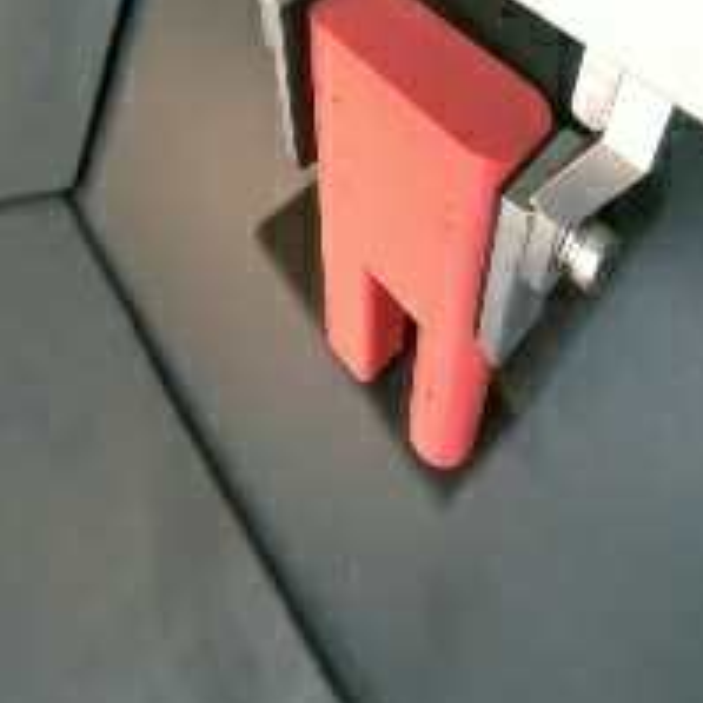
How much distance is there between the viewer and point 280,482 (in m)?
0.301

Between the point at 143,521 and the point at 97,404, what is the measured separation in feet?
0.214

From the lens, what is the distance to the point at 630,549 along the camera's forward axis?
0.649 ft

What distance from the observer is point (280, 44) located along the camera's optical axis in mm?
140

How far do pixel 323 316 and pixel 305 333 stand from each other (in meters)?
0.054

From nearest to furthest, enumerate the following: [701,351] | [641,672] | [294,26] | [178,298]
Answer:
1. [294,26]
2. [701,351]
3. [641,672]
4. [178,298]

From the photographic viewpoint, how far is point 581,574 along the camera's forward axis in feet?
0.689

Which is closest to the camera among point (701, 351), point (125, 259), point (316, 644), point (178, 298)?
point (701, 351)

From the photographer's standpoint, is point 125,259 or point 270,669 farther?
point 125,259

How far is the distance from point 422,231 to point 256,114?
17.6 cm

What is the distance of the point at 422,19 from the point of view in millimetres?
132

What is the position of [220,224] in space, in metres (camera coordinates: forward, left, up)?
(0.308, 0.072, 0.053)

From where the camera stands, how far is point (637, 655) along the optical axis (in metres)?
0.200

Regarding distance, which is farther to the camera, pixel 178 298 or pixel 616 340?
pixel 178 298

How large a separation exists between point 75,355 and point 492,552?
0.881 feet

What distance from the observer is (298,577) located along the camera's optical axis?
0.300 m

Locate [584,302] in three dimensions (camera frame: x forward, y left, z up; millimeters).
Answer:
(193, -83, 13)

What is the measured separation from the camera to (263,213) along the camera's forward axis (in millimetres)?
289

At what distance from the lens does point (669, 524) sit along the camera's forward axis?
189mm

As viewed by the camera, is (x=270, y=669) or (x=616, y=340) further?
(x=270, y=669)

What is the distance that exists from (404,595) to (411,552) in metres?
0.017

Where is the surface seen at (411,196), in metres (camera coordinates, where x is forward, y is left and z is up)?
(0.134, -0.015, 0.029)

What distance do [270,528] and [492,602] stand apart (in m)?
0.129
